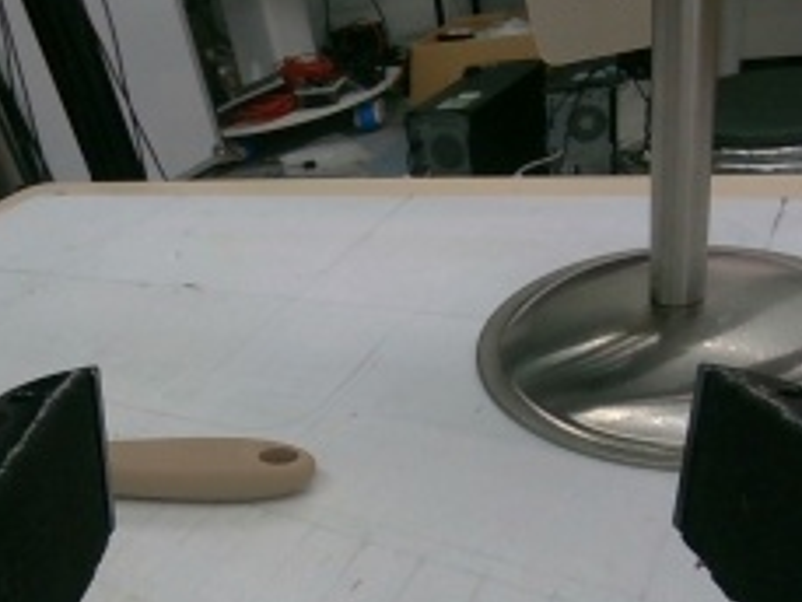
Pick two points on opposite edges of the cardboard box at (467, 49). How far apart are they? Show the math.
Real size: about 34.8 cm
Edges: (411, 71), (513, 32)
Size in pixels = sqrt((513 - 411)^2 + (71 - 32)^2) = 109 px
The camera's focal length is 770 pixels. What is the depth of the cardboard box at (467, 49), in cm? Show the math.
Distance from the camera = focal length * real size / size in pixels = 770 * 34.8 / 109 = 245.8 cm
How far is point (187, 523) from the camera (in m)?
0.259
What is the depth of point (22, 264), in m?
0.533
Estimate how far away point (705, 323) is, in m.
0.263
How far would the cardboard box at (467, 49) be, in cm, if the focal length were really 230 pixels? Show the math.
Distance from the camera = focal length * real size / size in pixels = 230 * 34.8 / 109 = 73.4 cm
